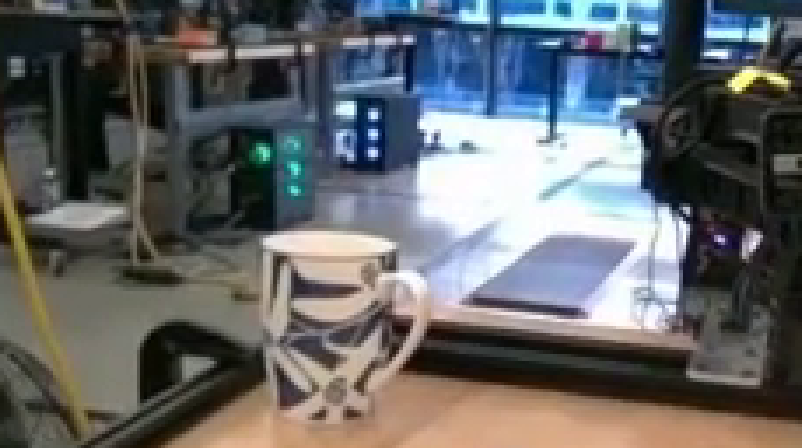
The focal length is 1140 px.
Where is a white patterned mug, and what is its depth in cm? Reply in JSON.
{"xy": [334, 281], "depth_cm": 65.8}
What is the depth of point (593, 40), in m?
5.260
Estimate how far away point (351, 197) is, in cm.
481.6
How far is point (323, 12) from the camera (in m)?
5.167
